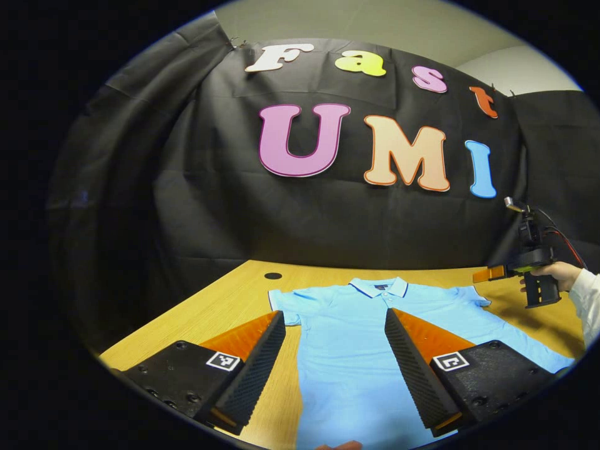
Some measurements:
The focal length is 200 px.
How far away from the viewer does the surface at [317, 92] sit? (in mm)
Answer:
Estimated at 618 millimeters.
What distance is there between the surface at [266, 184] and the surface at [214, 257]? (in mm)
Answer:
350 millimeters
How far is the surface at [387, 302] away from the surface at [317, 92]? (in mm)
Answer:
~835 millimeters
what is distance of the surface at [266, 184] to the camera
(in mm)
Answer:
Maybe 663 millimeters.
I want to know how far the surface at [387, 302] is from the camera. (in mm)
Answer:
It's roughly 389 millimeters from the lens.
